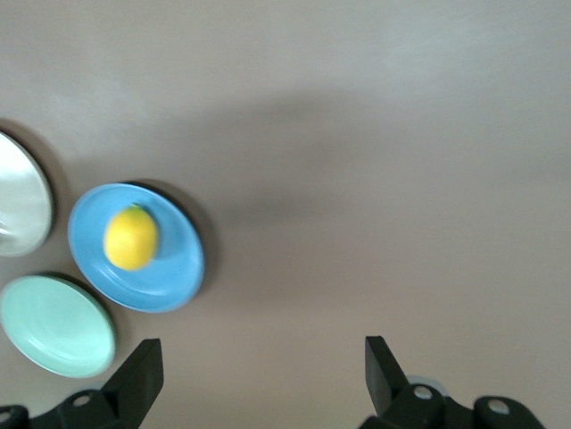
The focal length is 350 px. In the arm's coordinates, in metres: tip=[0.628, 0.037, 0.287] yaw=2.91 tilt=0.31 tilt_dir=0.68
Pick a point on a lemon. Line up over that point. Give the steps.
Lemon: at (131, 232)
Going straight down, the gripper lands at: (320, 183)
Offset right in the picture ≈ -0.233 m
Offset up in the picture ≈ -0.058 m
Picture right, in the arm's axes = (cos(yaw), sin(yaw)) = (cos(2.91), sin(2.91)) = (-0.973, 0.230)
Picture up, in the arm's axes = (-sin(yaw), cos(yaw)) = (-0.230, -0.973)
Move = offset right × picture right + offset up × picture up = -0.233 × (-0.973, 0.230) + (-0.058) × (-0.230, -0.973) = (0.240, 0.003) m
Goal = tip + move = (0.628, 0.037) + (0.240, 0.003) = (0.868, 0.040) m
Length of the move = √(0.240² + 0.003²) = 0.240 m
Already lined up (within 0.02 m)? 0.240 ≥ 0.02, so no
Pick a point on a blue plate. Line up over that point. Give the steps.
Blue plate: at (159, 288)
Going straight down, the gripper lands at: (320, 183)
Offset right in the picture ≈ -0.238 m
Offset up in the picture ≈ -0.168 m
Picture right, in the arm's axes = (cos(yaw), sin(yaw)) = (cos(2.91), sin(2.91)) = (-0.973, 0.230)
Picture up, in the arm's axes = (-sin(yaw), cos(yaw)) = (-0.230, -0.973)
Move = offset right × picture right + offset up × picture up = -0.238 × (-0.973, 0.230) + (-0.168) × (-0.230, -0.973) = (0.270, 0.109) m
Goal = tip + move = (0.628, 0.037) + (0.270, 0.109) = (0.898, 0.146) m
Length of the move = √(0.270² + 0.109²) = 0.291 m
Already lined up (within 0.02 m)? 0.291 ≥ 0.02, so no
